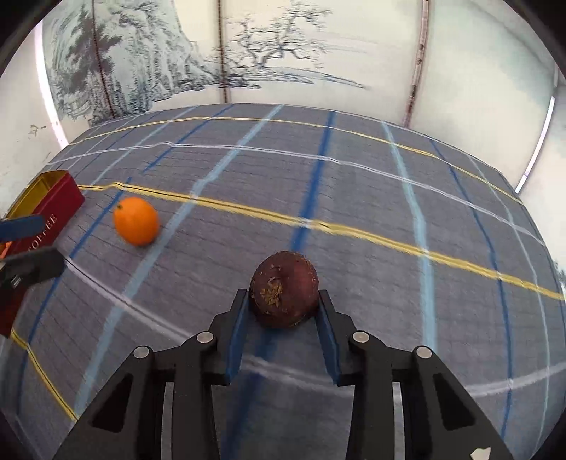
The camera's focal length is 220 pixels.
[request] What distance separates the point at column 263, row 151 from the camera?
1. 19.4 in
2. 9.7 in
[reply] 2
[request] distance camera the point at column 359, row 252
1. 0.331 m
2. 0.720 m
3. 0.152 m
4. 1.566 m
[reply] 3
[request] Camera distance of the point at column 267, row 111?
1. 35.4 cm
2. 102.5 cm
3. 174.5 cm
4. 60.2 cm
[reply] 1
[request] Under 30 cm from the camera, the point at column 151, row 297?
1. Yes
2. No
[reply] 1
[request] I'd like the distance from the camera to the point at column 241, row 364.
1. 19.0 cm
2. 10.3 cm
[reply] 2
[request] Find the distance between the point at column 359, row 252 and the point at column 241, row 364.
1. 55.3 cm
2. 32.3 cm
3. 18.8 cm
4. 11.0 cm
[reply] 4
